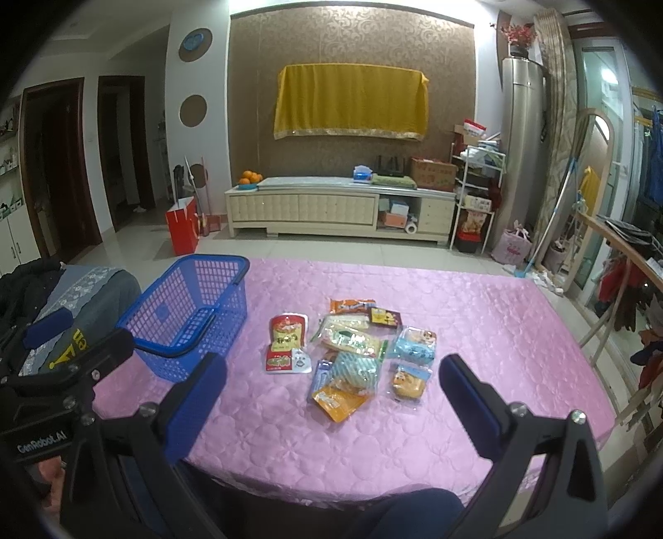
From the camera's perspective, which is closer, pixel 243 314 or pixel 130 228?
pixel 243 314

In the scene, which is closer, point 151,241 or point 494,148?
point 494,148

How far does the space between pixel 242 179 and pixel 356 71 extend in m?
1.200

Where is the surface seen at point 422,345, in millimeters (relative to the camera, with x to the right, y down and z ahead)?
(158, 114, 421)

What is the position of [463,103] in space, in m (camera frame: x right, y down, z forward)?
(1.047, -1.429, 1.467)

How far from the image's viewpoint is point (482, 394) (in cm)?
7.2

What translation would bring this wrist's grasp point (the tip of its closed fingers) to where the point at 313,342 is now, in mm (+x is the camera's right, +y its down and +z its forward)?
(-39, 80, 343)

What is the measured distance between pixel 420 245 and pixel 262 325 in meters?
1.601

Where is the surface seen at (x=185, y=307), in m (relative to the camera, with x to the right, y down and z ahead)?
(-0.323, 0.057, 0.488)

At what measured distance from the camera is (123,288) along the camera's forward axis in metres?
0.661

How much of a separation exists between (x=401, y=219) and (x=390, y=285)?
1.271 meters

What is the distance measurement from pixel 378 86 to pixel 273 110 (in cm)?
84.4

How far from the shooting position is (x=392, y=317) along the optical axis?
1.664 feet

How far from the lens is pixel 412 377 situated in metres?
0.378

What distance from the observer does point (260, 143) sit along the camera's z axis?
71.52 inches

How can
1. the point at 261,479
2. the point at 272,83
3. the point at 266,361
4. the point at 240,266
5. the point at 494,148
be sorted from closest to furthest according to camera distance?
the point at 261,479 → the point at 266,361 → the point at 240,266 → the point at 494,148 → the point at 272,83

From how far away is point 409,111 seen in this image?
153.7cm

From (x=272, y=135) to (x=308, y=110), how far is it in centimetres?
37.6

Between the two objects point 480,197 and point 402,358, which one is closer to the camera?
point 402,358

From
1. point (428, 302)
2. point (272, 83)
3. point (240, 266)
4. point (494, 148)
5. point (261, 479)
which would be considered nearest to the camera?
point (261, 479)

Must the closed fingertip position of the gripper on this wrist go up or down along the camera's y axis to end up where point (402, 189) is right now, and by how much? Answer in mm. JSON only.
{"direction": "up", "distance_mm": 665}

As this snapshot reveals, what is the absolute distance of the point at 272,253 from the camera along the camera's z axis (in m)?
1.682

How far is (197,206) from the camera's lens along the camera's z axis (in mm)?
1940

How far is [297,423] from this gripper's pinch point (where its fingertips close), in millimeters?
269

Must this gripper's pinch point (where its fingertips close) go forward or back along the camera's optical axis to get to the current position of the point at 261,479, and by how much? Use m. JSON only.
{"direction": "forward", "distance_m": 0.117}

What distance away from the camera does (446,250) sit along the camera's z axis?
70.56 inches

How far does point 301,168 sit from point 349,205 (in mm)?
577
